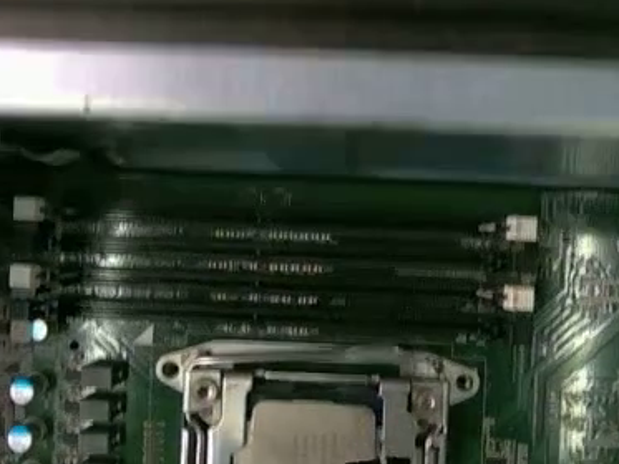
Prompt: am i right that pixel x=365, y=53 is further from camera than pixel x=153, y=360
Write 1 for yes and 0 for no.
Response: 0

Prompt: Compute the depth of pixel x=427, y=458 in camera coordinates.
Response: The camera is separated from pixel x=427, y=458 by 20.1cm.

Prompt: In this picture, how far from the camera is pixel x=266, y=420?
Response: Pixel x=266, y=420 appears at a camera distance of 20.4cm.

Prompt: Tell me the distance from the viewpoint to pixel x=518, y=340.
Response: The distance from the camera to pixel x=518, y=340 is 20.7cm.

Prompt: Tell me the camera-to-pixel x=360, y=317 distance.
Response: Seen from the camera, pixel x=360, y=317 lies at a depth of 20.8cm.

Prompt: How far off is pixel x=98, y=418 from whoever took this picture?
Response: Looking through the camera, pixel x=98, y=418 is about 20.8cm away.

